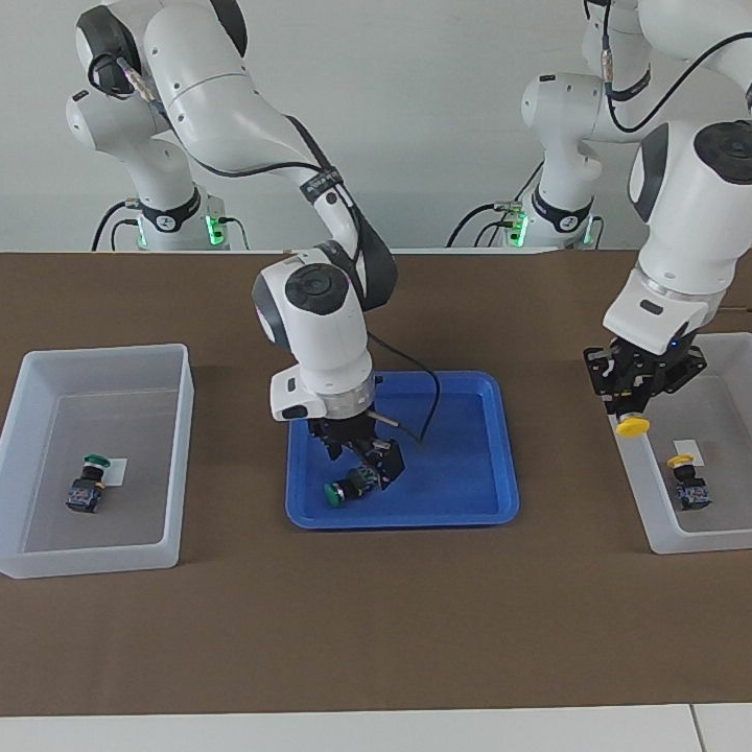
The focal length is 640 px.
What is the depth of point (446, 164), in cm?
184.0
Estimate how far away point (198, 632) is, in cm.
82.8
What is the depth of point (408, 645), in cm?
82.4
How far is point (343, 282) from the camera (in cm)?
68.3
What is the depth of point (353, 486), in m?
0.928
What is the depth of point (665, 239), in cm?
58.3
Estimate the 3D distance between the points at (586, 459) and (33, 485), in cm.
82.9
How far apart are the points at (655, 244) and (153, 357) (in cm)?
73.1
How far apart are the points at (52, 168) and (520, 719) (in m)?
1.777
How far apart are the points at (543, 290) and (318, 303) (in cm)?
65.5
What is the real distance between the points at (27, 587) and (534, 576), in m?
0.684
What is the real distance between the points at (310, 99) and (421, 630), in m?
1.349
